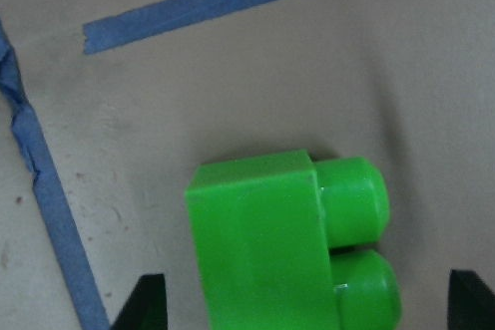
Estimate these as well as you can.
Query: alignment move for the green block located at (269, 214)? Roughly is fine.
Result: left by 12 millimeters and up by 34 millimeters
